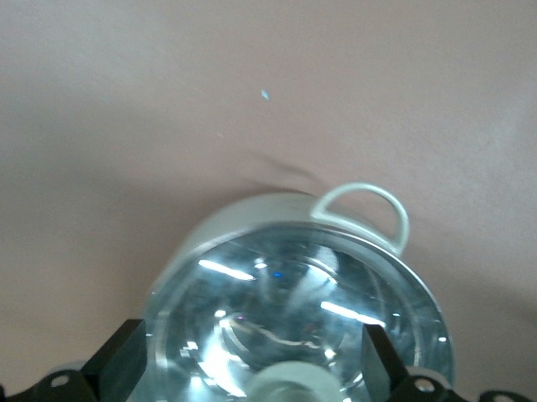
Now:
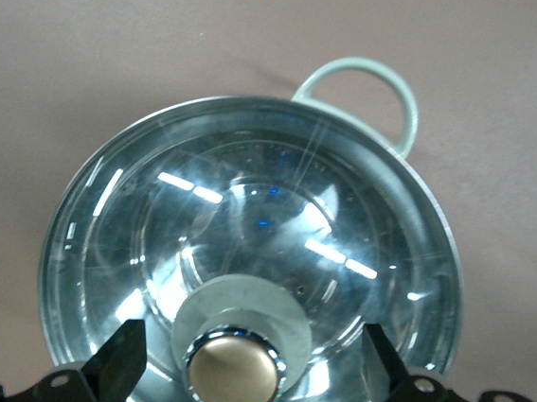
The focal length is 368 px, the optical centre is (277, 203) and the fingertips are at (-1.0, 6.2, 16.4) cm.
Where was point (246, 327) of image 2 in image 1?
out of view
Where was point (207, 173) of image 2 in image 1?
[238, 258]
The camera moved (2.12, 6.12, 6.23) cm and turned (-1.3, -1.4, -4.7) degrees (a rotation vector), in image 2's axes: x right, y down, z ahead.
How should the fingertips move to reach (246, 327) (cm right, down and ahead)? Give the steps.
Same point in image 1: out of view, so can't triangulate
Depth: about 15.2 cm
Right of the camera = (x - centre x) * depth / focal length = (246 - 277) * 15.2 / 368 = -1.3 cm
Down from the camera = (y - centre y) * depth / focal length = (327 - 203) * 15.2 / 368 = 5.1 cm
From the fingertips = (right, down, depth) - fingertips = (-1.3, 5.1, 15.2) - (-1.0, 6.2, 16.4) = (-0.3, -1.1, -1.2) cm
Between the fingers? maybe
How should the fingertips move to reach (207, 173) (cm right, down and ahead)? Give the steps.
Same point in image 1: (238, 258)
Lens distortion: small
With the camera's turn undone = (238, 258) rotated by (1.3, 1.4, 4.7) degrees = (243, 246)
Parallax in y = 246 - 173 = 73 px
Pixels from centre = 246 - 203 = 43 px
Depth = (focal length * move down - pixels from centre * move ahead) / parallax = (368 * 6.12 - 43 * 6.23) / 73 = (2252.16 - 267.89) / 73 = 1984.27 / 73 = 27.2 cm
Right of the camera = (x - centre x) * depth / focal length = (207 - 277) * 27.2 / 368 = -5.2 cm
Down from the camera = (y - centre y) * depth / focal length = (173 - 203) * 27.2 / 368 = -2.2 cm
From the fingertips = (right, down, depth) - fingertips = (-5.2, -2.2, 27.2) - (-1.0, 6.2, 16.4) = (-4.2, -8.4, 10.8) cm
Between the fingers? no
